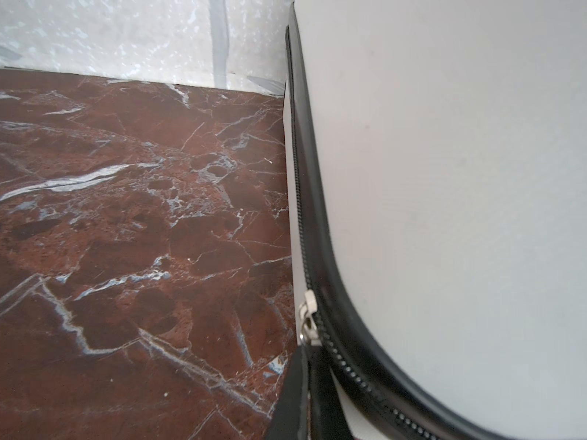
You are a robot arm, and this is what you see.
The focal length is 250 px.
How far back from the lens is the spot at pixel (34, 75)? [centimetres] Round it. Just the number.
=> 32
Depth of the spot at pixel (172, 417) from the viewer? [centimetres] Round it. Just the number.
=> 14
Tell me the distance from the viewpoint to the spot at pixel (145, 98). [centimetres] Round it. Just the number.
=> 33
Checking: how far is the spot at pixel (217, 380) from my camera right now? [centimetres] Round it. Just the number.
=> 16
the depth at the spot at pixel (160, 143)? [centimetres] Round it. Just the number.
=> 28
